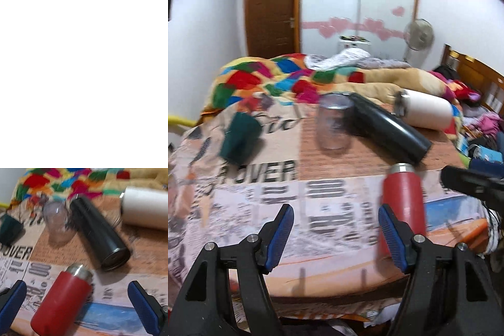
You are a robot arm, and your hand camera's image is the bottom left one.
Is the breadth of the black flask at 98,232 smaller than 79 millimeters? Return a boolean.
True

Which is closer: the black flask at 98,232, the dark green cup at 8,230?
The black flask

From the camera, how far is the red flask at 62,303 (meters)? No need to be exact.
Around 0.16 meters

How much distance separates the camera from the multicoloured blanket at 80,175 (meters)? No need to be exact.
Around 0.73 meters

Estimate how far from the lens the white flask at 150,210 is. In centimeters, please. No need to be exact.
Around 22 centimeters

